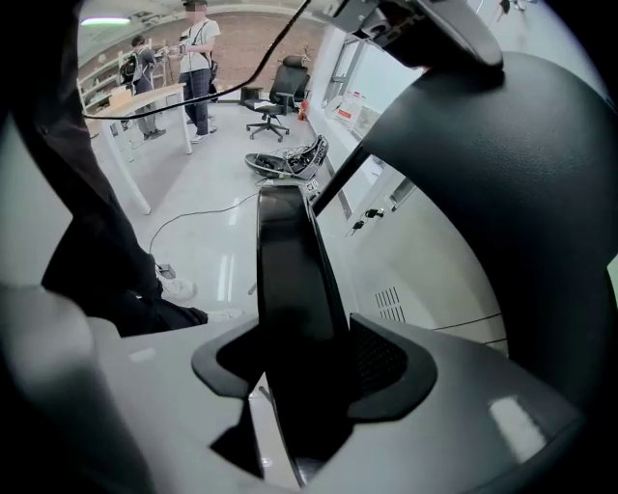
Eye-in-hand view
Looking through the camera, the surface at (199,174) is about 94.2 centimeters away.
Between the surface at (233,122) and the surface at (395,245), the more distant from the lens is the surface at (233,122).
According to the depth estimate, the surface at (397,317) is 23.0 centimeters from the camera.
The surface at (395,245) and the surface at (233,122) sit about 246.8 centimeters from each other.
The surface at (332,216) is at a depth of 105.6 centimeters.
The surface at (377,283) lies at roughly 28.2 centimeters from the camera.
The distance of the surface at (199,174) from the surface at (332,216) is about 113.1 centimeters.
